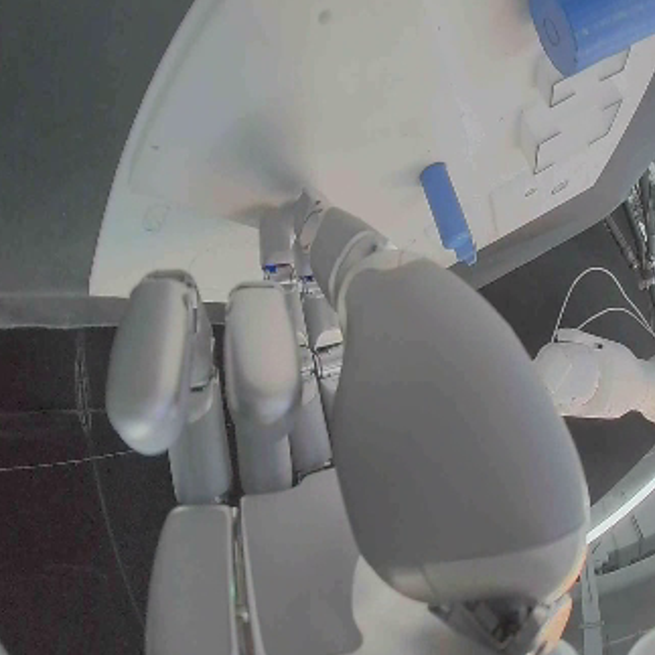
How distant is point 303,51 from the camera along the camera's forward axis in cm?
7.5

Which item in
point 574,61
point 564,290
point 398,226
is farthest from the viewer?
point 564,290

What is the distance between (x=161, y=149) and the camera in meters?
0.090

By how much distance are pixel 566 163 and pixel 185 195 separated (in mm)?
290

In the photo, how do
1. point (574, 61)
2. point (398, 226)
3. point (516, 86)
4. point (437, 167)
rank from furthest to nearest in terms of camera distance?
point (398, 226) → point (437, 167) → point (516, 86) → point (574, 61)

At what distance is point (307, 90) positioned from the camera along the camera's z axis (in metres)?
0.090

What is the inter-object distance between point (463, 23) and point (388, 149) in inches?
2.57

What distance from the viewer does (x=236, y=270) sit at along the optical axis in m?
0.208

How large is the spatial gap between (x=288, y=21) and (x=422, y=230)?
0.631 ft

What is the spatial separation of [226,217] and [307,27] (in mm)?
92

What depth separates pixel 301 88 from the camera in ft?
0.289

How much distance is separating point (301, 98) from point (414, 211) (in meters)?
0.131

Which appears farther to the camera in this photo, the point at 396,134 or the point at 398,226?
the point at 398,226

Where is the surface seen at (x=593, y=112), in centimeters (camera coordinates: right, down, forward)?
(16.0, -10.7, 9.3)

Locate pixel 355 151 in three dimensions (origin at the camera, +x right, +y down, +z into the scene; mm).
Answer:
(12, -71, 126)

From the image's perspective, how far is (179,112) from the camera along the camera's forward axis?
8.1cm

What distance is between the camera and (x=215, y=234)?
15.8 cm

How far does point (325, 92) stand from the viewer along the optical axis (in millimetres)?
92

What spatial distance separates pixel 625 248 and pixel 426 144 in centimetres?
79.7

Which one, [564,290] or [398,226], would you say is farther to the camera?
[564,290]

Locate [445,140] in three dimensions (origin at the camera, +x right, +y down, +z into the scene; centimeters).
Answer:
(6.5, -8.6, 13.2)

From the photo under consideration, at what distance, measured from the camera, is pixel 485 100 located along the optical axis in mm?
107

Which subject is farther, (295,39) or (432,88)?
(432,88)
